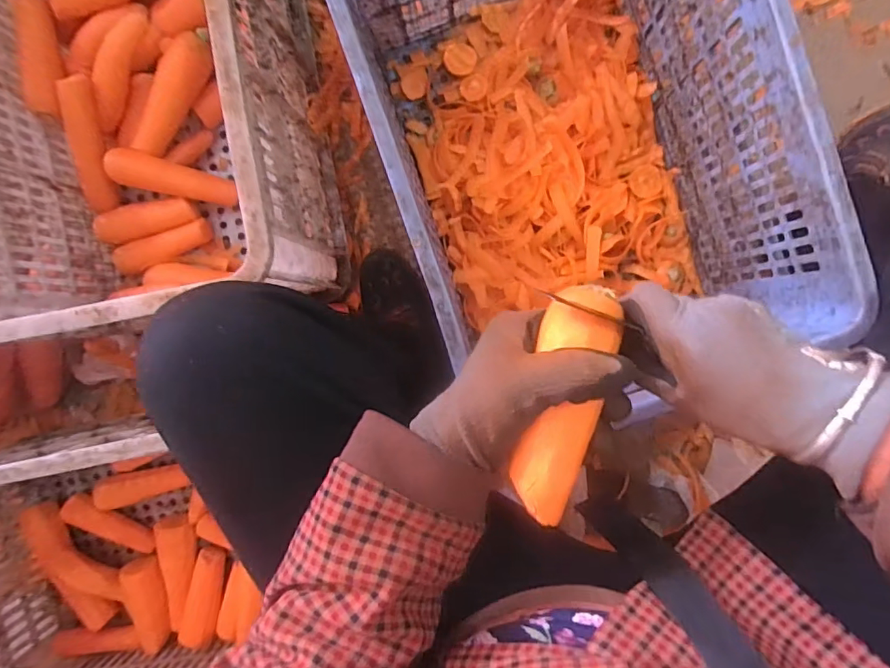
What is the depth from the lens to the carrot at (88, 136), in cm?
61.3
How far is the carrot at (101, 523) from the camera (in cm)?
69.4
